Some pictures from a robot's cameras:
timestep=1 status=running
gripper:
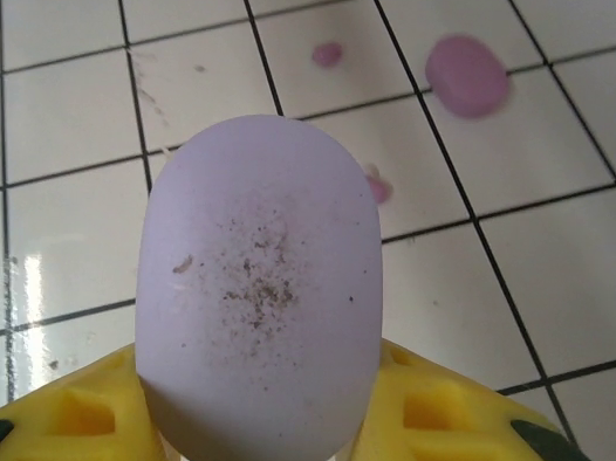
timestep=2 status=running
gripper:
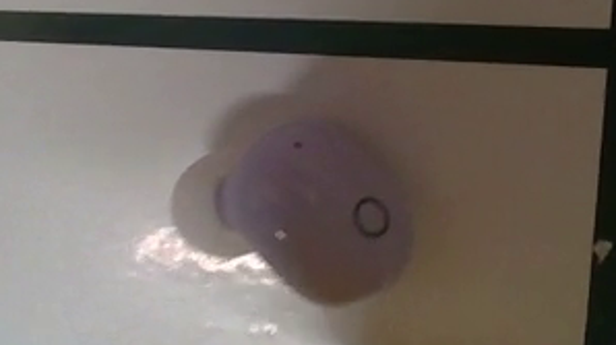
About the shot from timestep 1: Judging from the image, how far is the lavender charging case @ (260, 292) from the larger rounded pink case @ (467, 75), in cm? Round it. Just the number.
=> 29
